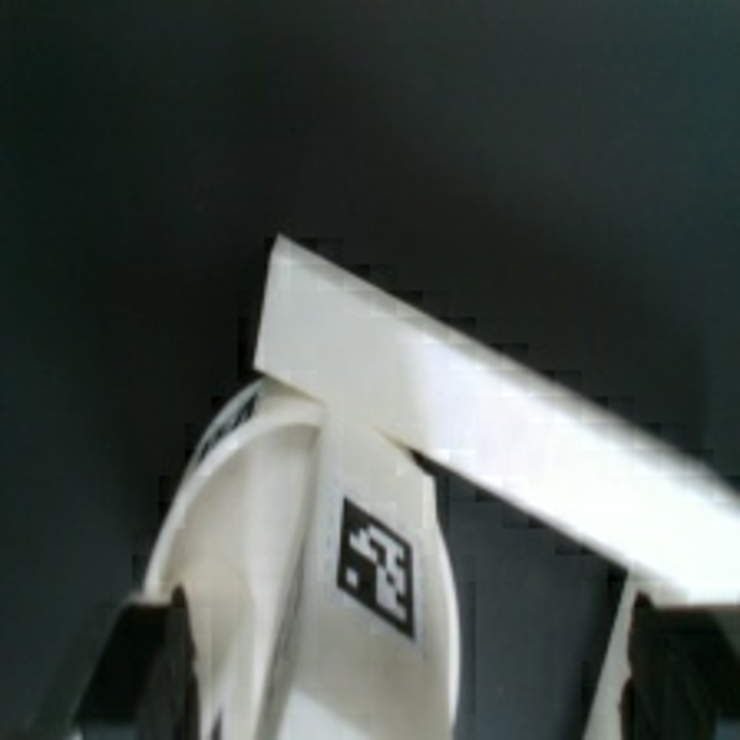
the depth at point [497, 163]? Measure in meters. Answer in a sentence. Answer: From where the picture was taken, point [497, 163] is about 0.181 meters away.
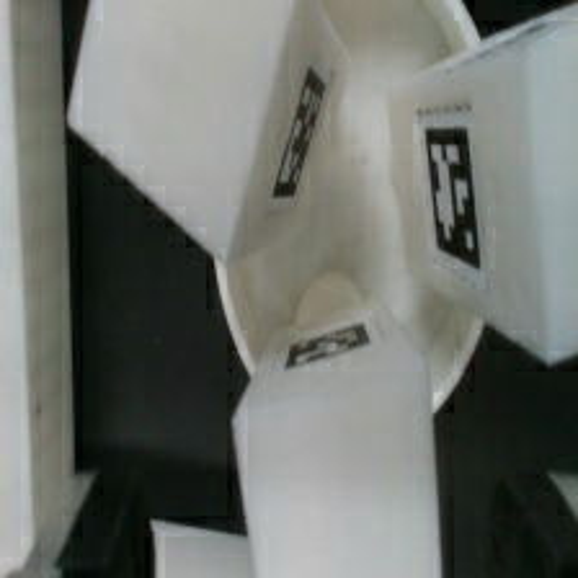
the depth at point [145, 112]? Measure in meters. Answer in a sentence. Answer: From where the picture was taken, point [145, 112] is about 0.080 meters away.
